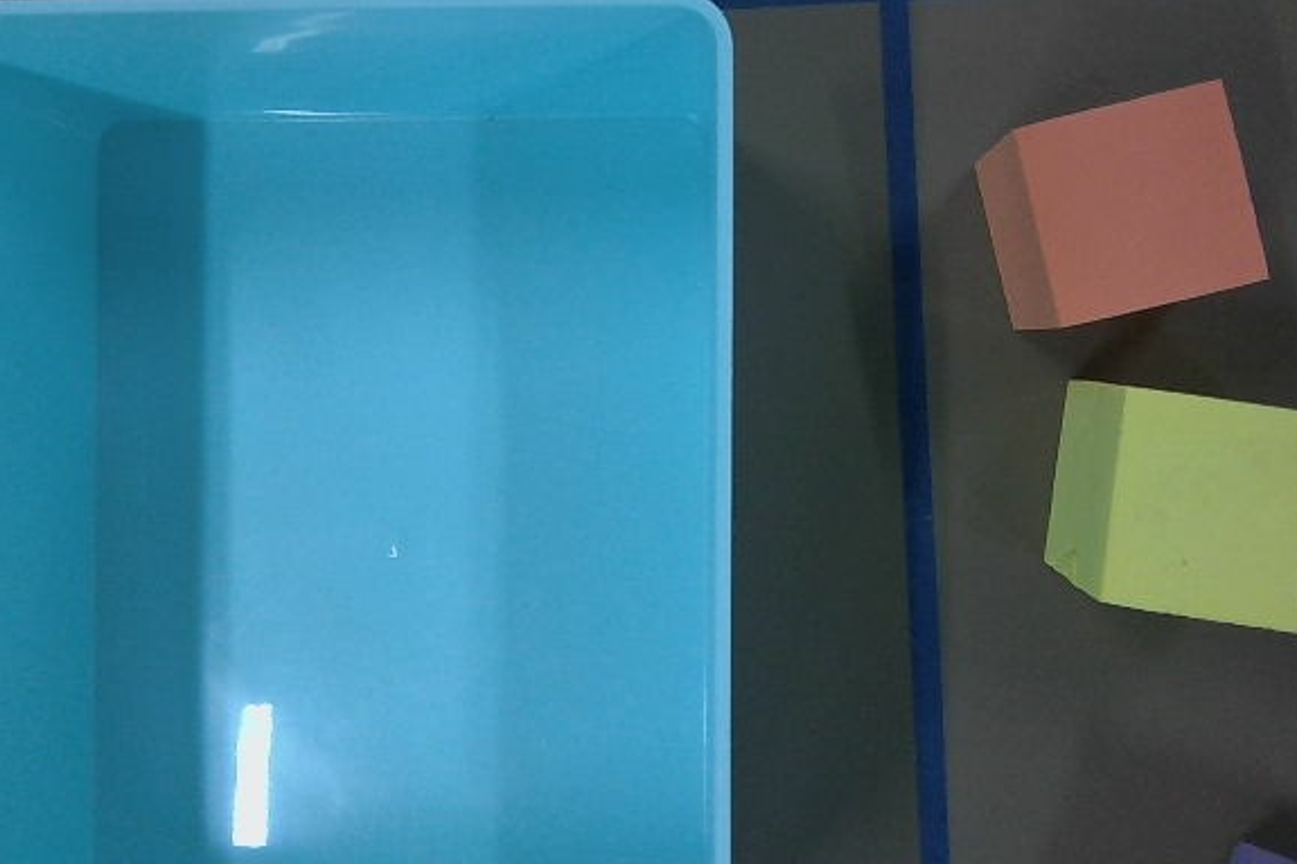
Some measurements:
To pick up the orange cube, how wide is it across?

approximately 77 mm

Depth reading at the orange cube?

approximately 307 mm

